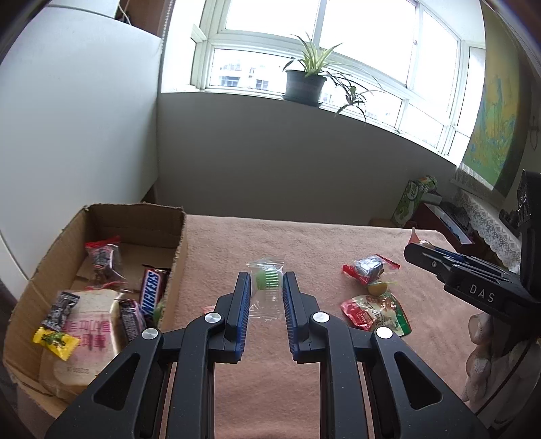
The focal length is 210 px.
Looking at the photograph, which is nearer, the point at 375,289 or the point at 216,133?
the point at 375,289

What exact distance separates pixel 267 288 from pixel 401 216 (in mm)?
1015

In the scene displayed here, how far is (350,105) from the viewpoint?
18.91 inches

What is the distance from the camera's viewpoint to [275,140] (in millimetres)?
673

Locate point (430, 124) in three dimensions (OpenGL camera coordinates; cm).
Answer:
(156.1, 95.3, -134.6)

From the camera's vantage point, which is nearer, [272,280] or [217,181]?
[272,280]

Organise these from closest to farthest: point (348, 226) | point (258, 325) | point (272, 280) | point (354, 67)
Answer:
point (272, 280)
point (258, 325)
point (348, 226)
point (354, 67)

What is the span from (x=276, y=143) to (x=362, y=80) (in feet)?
3.712

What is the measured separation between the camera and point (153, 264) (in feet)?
0.762

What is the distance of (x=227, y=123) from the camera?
0.617m

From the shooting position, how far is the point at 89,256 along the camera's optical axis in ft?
0.595

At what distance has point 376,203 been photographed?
0.886 meters

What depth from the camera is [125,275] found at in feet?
0.681

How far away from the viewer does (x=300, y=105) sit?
607 millimetres

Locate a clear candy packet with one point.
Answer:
[266,292]

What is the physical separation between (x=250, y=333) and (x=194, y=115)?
0.651m

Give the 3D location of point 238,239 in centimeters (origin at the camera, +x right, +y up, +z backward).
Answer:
(-4.1, -2.1, -30.3)

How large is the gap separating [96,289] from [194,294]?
11.2 cm
